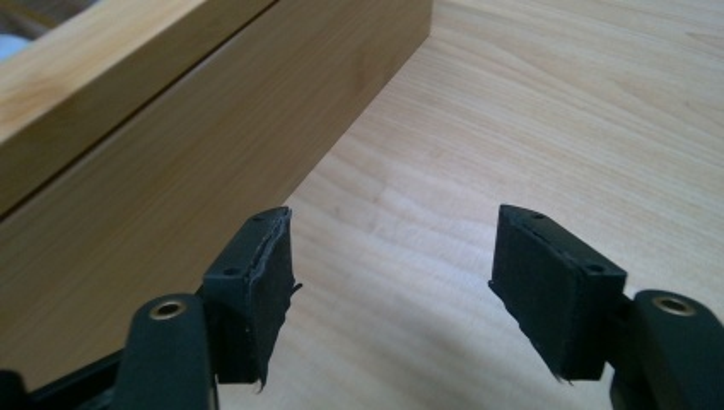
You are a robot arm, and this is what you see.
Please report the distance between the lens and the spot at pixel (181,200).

4.3 inches

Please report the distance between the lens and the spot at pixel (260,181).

5.5 inches

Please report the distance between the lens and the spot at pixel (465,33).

8.3 inches

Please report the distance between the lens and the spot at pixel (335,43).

5.6 inches

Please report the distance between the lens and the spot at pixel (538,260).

3.0 inches

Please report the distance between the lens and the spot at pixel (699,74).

7.2 inches

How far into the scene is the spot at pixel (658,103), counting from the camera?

6.9 inches

